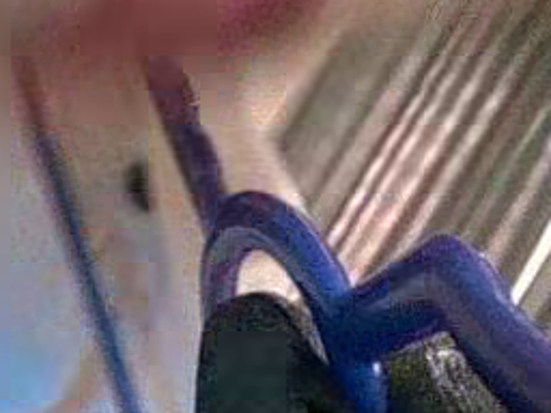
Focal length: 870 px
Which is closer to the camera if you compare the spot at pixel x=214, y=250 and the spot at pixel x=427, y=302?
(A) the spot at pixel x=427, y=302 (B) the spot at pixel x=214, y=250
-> (A)
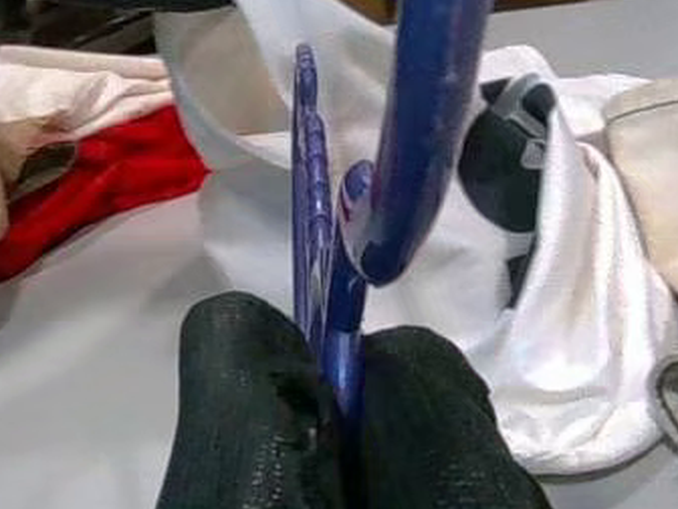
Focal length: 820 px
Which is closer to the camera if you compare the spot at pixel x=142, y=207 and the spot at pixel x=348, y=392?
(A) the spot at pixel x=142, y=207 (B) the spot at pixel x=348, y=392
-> (B)
